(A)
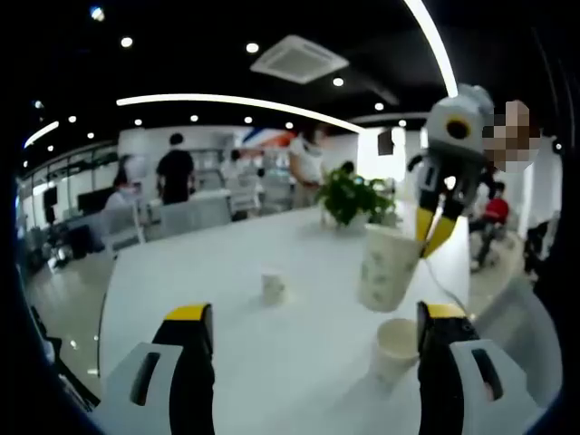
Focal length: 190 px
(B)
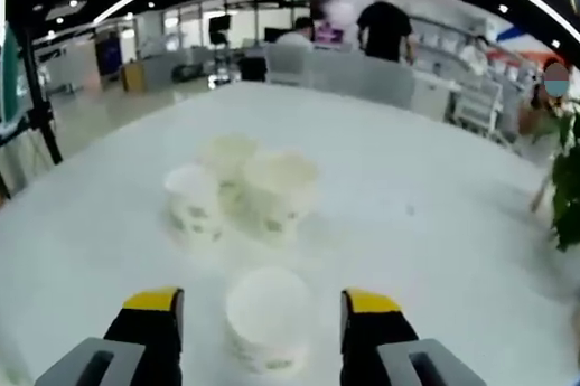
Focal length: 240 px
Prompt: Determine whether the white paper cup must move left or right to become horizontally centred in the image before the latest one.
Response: left

